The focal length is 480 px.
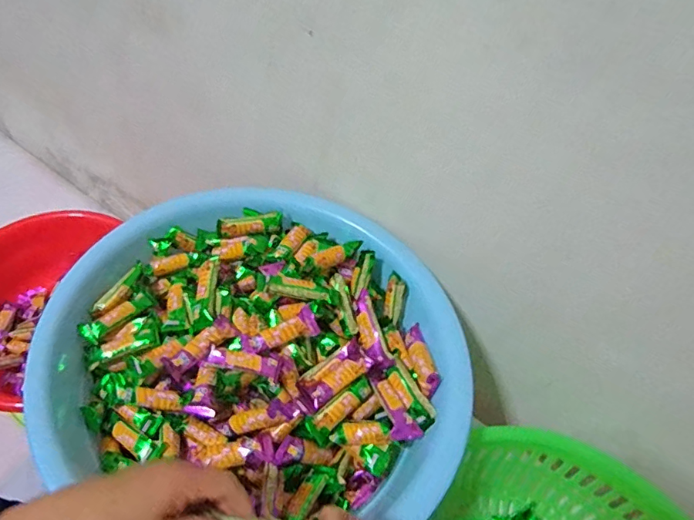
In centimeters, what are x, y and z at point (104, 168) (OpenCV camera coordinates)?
(-58.8, -22.3, 108.9)

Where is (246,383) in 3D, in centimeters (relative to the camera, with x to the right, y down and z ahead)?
(-11.5, 13.8, 52.5)

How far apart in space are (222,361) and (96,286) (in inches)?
7.23

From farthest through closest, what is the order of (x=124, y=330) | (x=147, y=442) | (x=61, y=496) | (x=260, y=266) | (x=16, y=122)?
(x=16, y=122) → (x=260, y=266) → (x=124, y=330) → (x=147, y=442) → (x=61, y=496)

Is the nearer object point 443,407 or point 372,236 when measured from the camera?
point 443,407

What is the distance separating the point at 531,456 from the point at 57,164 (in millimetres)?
1257

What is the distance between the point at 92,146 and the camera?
3.510 feet

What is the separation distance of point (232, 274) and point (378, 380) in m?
0.222

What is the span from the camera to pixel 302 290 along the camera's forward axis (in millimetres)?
554

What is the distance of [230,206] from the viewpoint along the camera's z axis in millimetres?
637

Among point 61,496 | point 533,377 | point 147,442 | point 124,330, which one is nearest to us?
point 61,496

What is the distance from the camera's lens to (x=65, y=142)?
1121 millimetres

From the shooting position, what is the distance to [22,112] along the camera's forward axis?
4.076 ft

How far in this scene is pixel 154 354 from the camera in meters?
0.510

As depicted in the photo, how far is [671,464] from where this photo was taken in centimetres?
64.2

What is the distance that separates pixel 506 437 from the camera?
1.880 feet

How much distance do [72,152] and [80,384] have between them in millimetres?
841

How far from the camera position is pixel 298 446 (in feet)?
1.628

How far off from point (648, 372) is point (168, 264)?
0.572m

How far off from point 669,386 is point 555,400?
0.402ft

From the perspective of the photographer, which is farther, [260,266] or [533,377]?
[533,377]

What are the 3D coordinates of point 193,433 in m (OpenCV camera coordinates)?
(-0.171, 0.191, 0.505)

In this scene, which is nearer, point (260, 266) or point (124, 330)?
point (124, 330)
